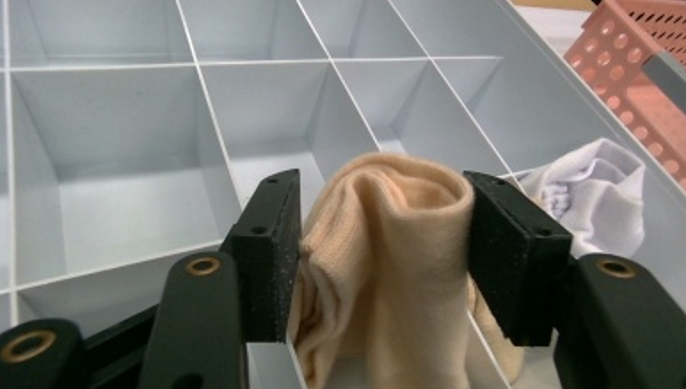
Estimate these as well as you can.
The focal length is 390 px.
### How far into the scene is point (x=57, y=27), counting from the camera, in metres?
About 0.191 metres.

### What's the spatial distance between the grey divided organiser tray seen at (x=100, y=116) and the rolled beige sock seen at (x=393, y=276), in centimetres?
About 13.8 centimetres.

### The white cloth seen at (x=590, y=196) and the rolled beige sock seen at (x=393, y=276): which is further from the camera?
The white cloth.

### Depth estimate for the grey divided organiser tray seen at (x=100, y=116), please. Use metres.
About 0.158 metres.

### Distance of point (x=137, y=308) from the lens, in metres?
About 0.120 metres.

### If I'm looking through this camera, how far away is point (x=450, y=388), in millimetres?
About 107 millimetres.

